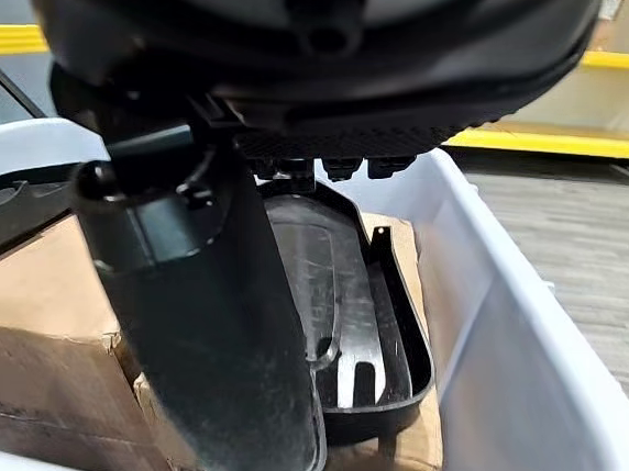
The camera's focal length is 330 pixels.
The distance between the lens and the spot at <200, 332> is 2 inches.
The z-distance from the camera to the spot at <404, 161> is 4 inches.
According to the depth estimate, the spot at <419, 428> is 7 inches from the camera.
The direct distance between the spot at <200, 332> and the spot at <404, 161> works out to 3 inches.
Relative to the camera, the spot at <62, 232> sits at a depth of 12 inches.
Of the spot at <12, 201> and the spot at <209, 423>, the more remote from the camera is the spot at <12, 201>.
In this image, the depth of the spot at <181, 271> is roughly 2 inches.
